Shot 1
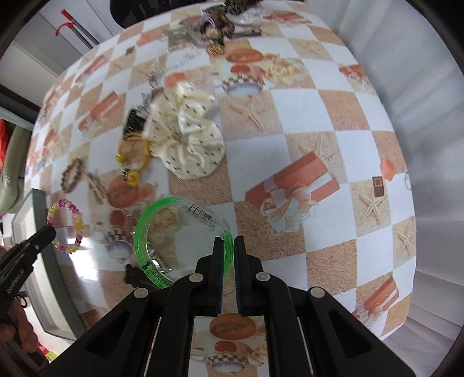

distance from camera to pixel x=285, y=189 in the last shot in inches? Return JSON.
{"estimate_in": 6.9}
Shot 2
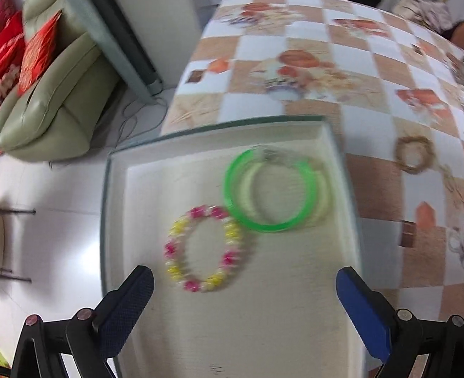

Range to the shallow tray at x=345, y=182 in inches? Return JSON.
{"estimate_in": 6.1}
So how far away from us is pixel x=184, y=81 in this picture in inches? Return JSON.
{"estimate_in": 10.2}
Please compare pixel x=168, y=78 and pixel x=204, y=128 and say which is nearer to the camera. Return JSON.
{"estimate": "pixel x=204, y=128"}
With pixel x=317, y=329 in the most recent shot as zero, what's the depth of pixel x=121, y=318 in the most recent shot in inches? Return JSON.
{"estimate_in": -3.0}
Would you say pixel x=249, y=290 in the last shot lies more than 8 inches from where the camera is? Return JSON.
{"estimate": false}
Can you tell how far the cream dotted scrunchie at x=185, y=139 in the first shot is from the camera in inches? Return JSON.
{"estimate_in": 6.7}
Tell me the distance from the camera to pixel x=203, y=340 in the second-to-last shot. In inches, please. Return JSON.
{"estimate_in": 6.6}
